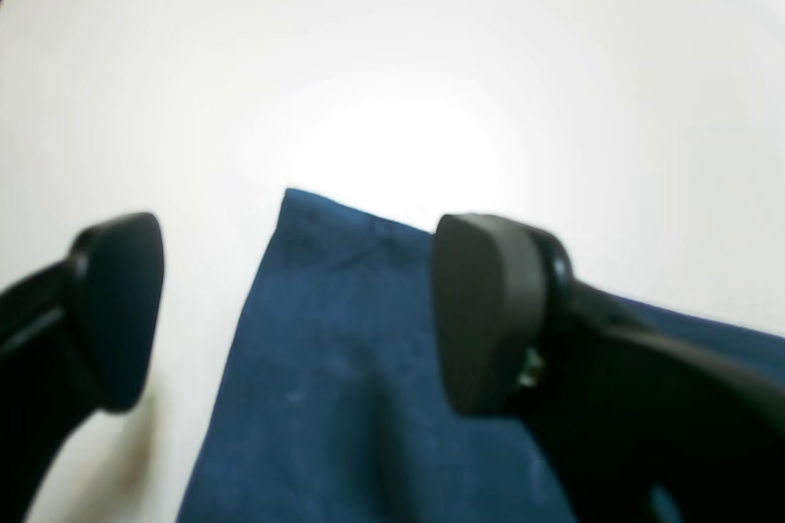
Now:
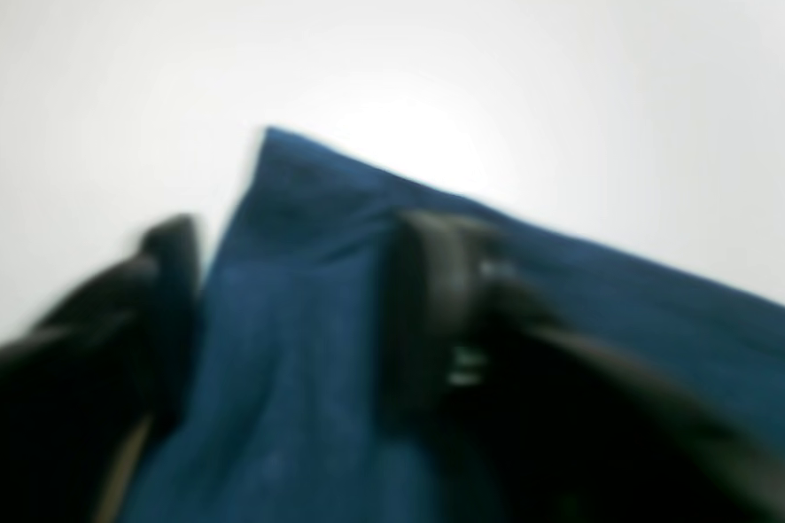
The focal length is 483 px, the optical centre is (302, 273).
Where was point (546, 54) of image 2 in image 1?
[480, 142]
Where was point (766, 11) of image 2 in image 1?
[625, 111]
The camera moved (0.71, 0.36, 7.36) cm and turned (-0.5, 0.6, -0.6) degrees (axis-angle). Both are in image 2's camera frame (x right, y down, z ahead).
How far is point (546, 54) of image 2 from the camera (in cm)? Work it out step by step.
In image 1: (480, 142)
Lens distortion: small
Without the rotation = (480, 142) rotated by (0.5, -0.6, 0.6) degrees = (476, 140)
Disparity in y = 140 − 54 = 86 px
Pixels from centre = 140 − 273 = -133 px
Depth = (focal length × move down − pixels from centre × move ahead) / disparity = (483 × 0.36 − (-133) × 7.36) / 86 = (173.88 − (-978.88)) / 86 = 1152.76 / 86 = 13.4 cm
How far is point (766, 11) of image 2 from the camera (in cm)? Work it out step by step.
In image 1: (625, 111)
Lens distortion: too large to triangulate
Depth ≈ 13.0 cm
